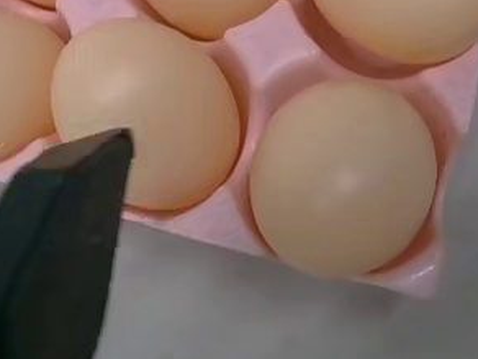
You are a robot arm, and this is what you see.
Q1. I'd like to know the width of the corner egg. Give it in inches.
A1. 1.4 inches

Q2. Can you tell how far the corner egg is from the camera? Give it in inches.
A2. 4.5 inches

